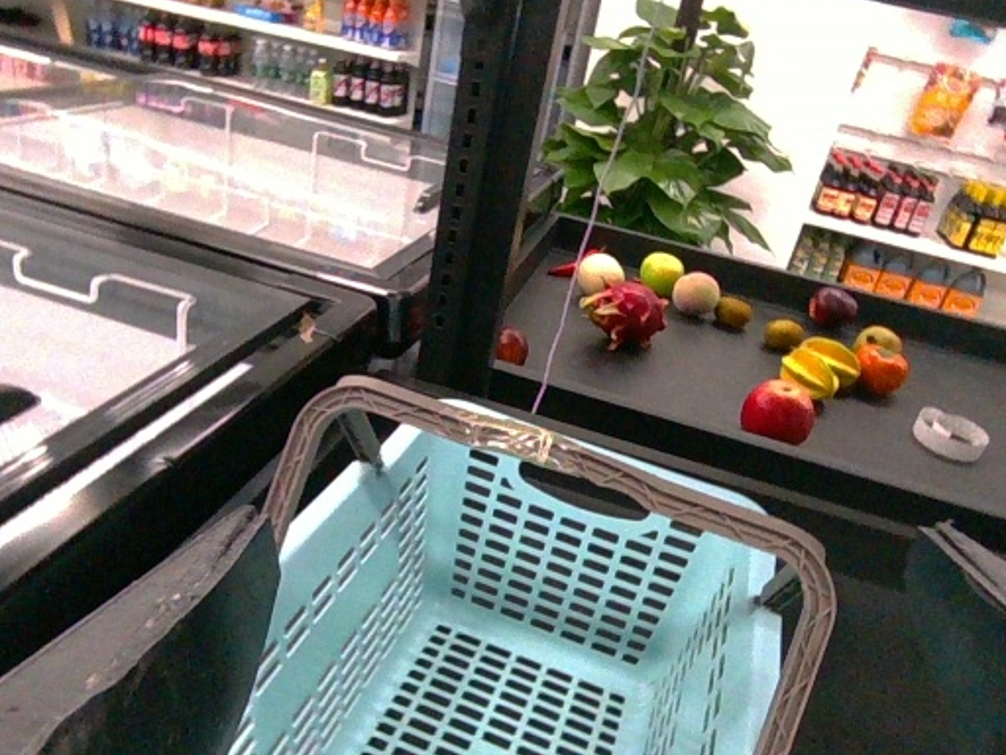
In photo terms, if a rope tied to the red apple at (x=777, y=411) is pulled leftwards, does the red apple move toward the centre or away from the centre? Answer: toward the centre
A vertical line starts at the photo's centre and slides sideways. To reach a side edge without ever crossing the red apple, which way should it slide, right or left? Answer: left
